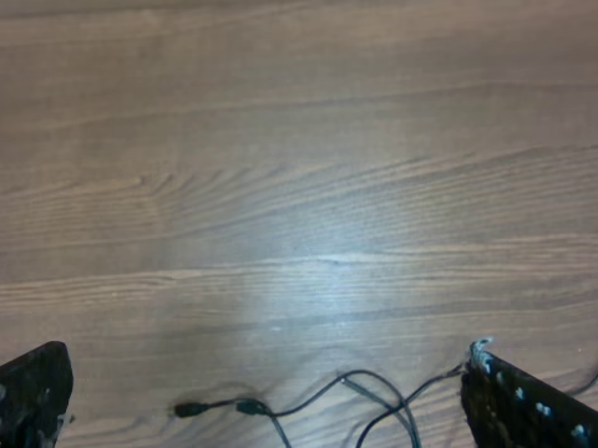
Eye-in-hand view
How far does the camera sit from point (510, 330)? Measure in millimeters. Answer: Looks like 505 millimeters.
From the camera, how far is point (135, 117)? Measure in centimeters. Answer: Approximately 52.5 centimeters.
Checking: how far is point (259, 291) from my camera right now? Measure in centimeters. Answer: Around 48.7 centimeters.
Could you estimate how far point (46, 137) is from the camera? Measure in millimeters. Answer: Somewhere near 507 millimeters.
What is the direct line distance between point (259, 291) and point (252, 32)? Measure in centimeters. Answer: Roughly 36.4 centimeters.
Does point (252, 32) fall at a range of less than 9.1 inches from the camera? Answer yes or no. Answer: No
